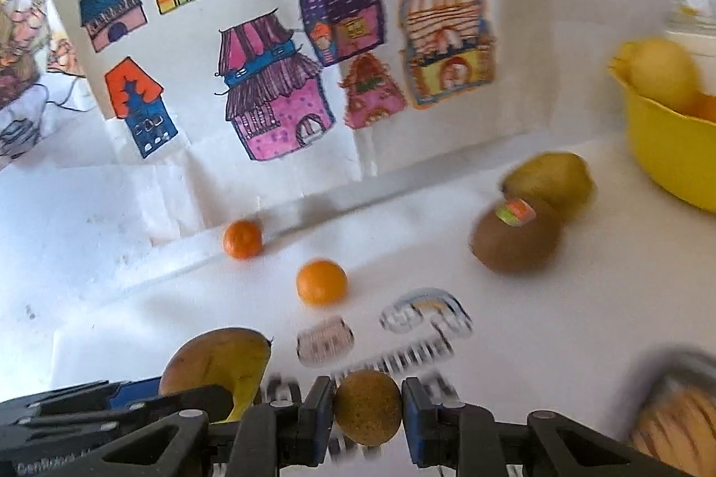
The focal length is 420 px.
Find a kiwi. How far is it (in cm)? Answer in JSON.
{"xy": [515, 237], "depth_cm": 24.6}
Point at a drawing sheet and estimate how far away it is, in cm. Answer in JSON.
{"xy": [293, 51], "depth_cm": 25.9}
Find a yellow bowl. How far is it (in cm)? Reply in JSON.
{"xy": [707, 164], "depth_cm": 21.9}
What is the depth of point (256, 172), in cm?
31.2
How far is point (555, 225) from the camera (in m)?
0.247
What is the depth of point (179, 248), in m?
0.348
